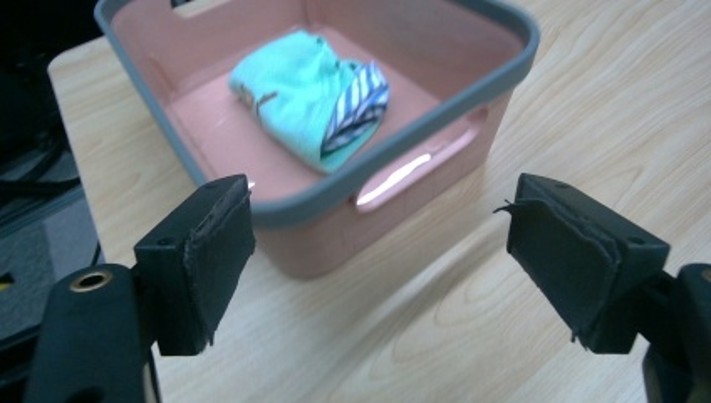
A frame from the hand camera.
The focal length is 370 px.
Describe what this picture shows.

A robot gripper's two black fingers are over a light wooden table, near a pink bin with a grey rim that holds a folded teal fabric item with a blue and white striped part.

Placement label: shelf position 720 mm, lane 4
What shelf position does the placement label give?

720 mm

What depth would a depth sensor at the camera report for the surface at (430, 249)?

223 millimeters.

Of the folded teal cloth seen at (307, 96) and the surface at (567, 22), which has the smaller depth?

The folded teal cloth seen at (307, 96).

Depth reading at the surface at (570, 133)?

264 millimeters.

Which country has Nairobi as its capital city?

Nairobi is the capital of Kenya.

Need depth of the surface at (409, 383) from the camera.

183 millimeters.

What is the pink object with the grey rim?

A plastic storage bin

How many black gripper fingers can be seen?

There are two black gripper fingers.

